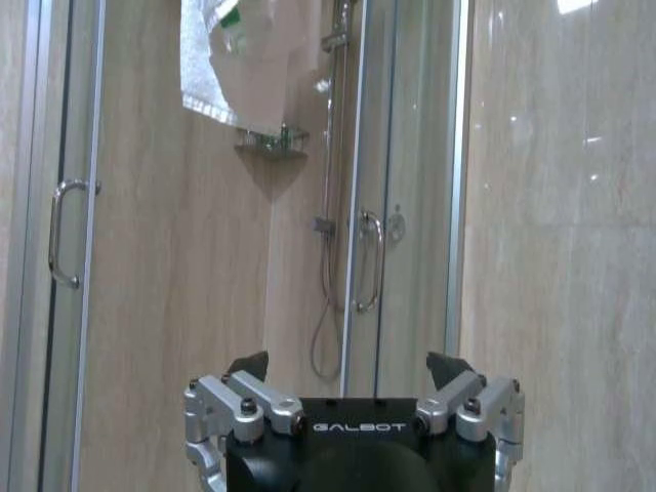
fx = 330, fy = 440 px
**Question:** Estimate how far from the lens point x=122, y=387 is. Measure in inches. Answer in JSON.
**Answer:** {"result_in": 43.3}

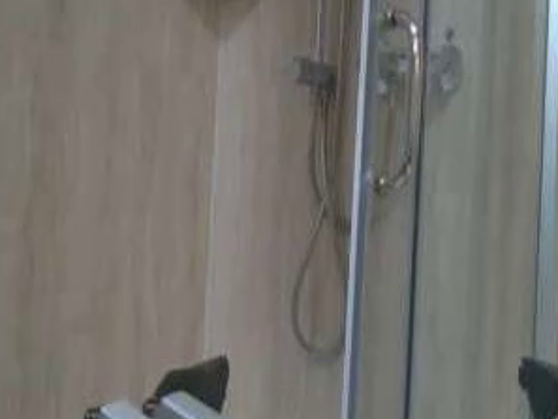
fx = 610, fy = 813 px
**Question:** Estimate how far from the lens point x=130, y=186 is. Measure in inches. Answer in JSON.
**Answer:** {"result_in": 55.4}

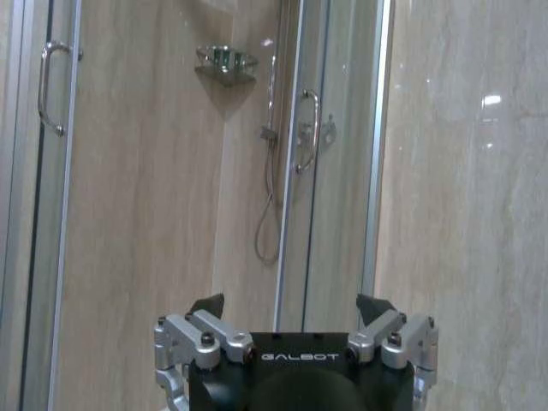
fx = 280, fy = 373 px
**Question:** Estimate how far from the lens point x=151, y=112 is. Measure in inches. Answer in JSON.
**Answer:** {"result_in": 48.6}

